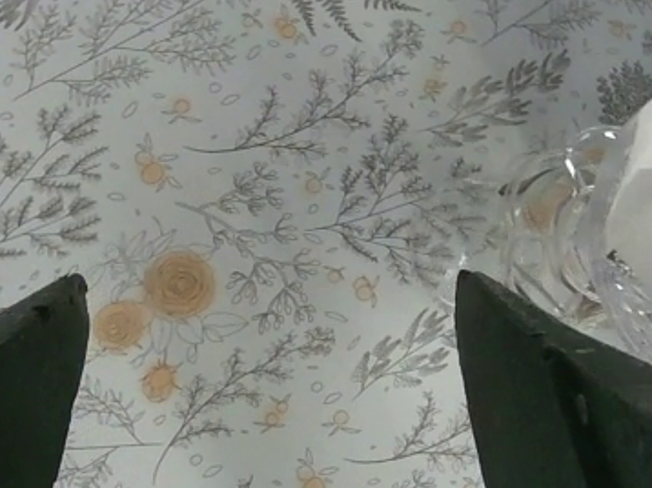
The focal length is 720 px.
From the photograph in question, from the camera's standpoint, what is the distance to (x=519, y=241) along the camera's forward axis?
444mm

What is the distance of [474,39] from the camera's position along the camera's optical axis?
44.2 cm

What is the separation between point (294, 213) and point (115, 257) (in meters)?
0.10

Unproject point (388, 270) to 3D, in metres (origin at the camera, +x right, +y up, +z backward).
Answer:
(0.036, -0.015, -0.428)

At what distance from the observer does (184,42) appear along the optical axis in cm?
40.7

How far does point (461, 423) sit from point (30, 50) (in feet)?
1.09

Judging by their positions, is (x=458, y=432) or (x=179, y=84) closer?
(x=179, y=84)

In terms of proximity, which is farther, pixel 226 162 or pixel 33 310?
pixel 226 162

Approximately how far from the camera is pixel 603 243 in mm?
221

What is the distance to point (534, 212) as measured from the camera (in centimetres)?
44.7

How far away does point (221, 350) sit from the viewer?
0.41m

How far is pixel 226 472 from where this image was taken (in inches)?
16.01

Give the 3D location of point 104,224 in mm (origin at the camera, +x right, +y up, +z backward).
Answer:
(-125, 11, -396)

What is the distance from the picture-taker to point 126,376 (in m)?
0.40

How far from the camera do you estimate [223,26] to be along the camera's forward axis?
16.20 inches

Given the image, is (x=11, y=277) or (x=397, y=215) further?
(x=397, y=215)

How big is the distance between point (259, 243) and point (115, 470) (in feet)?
0.49

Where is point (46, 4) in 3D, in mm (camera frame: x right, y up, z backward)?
(-161, 137, -392)

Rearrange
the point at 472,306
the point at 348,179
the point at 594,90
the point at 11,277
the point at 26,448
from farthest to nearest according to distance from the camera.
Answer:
the point at 594,90
the point at 348,179
the point at 11,277
the point at 472,306
the point at 26,448

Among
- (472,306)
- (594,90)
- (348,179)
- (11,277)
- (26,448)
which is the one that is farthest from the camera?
(594,90)

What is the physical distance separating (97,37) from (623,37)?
0.33m

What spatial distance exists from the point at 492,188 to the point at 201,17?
8.00 inches

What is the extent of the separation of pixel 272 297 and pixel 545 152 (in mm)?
192
